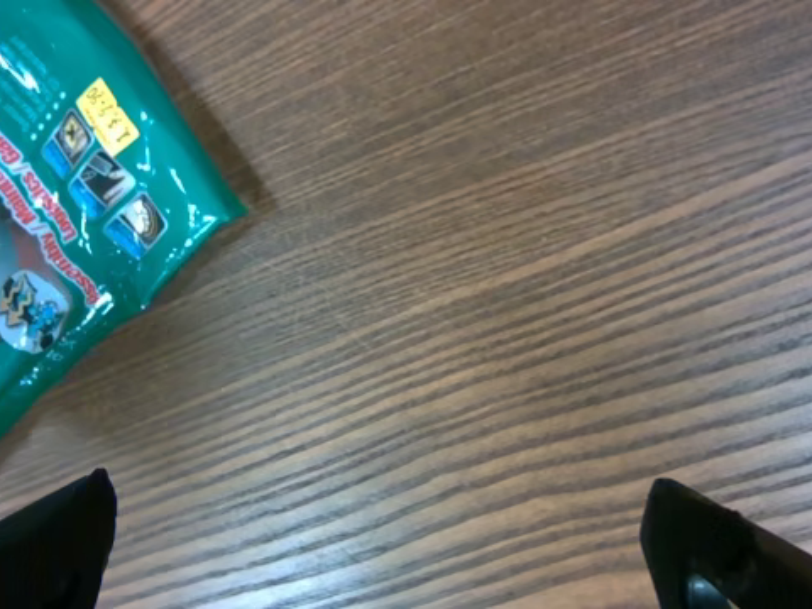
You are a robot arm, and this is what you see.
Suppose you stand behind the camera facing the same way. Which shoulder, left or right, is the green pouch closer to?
left
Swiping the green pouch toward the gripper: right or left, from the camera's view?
right
